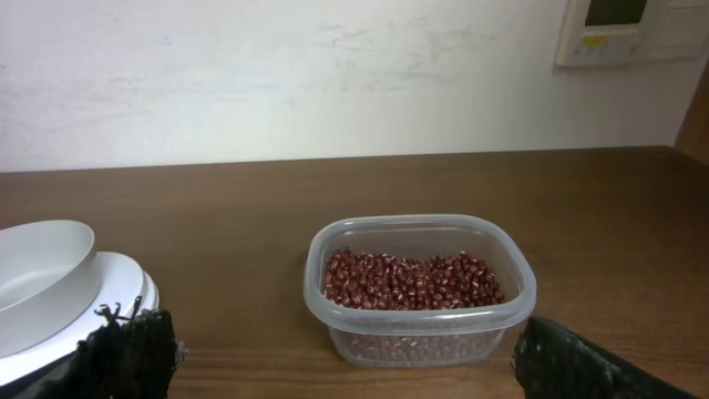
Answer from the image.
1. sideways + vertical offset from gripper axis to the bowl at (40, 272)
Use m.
The in-plane displacement from the gripper axis to the bowl at (40, 272) amounts to 0.277 m to the left and 0.119 m down.
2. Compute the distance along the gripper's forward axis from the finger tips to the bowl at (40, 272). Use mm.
Depth-wise, along the approach, the bowl at (40, 272) lies in front of the fingers by 186 mm.
